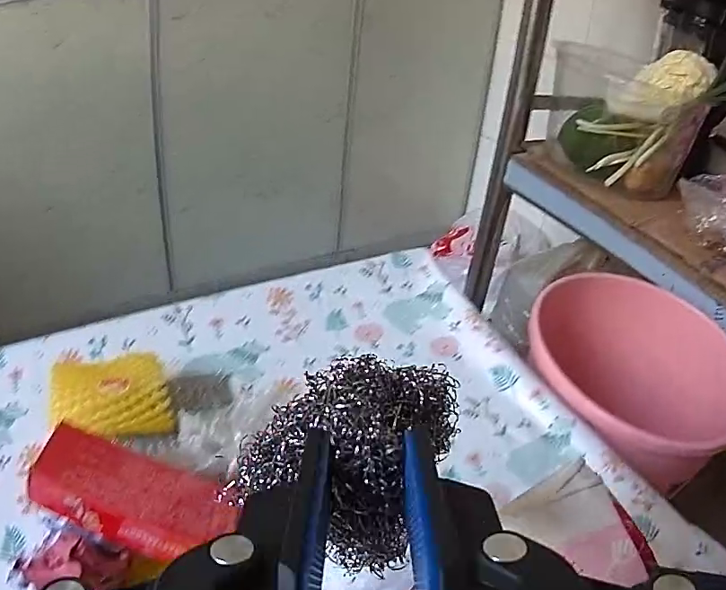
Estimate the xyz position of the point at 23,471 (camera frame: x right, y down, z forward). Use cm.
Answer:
(-21.4, 11.0, 28.9)

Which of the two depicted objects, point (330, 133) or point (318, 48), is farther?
point (330, 133)

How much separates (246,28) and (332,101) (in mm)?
244

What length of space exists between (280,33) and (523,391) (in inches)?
31.91

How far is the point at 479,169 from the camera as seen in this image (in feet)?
4.451

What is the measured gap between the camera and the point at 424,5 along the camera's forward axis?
3.391 ft

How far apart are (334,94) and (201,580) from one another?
42.50 inches

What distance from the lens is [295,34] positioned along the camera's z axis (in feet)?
3.090

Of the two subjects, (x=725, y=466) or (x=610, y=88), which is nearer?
(x=610, y=88)

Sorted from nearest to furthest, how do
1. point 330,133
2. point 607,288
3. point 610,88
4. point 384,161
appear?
point 607,288 → point 610,88 → point 330,133 → point 384,161

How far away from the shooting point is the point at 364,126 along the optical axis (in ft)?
3.735

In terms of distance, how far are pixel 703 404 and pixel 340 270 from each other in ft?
1.264

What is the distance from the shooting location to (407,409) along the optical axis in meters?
0.144

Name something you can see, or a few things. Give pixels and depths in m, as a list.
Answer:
- steel scourer (364, 442): 0.132 m

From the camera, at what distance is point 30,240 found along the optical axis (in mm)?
877

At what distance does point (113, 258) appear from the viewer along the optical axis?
3.278ft

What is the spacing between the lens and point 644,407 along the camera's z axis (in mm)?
550

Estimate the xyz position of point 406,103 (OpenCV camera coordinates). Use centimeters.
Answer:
(9.3, -41.6, 115.6)
